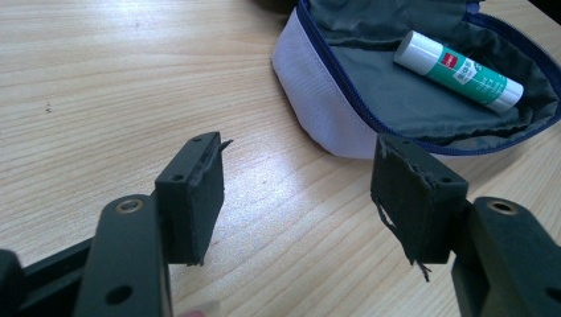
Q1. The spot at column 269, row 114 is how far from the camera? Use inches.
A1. ~6.9 in

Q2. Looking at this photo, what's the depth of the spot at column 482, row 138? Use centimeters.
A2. ~19.6 cm

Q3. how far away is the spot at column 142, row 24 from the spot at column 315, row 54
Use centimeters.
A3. ~11.5 cm

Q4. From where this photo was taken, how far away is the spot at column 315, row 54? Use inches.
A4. ~6.2 in

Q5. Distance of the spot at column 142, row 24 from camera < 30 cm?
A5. Yes

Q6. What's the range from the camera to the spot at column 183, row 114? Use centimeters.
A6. ~15.8 cm

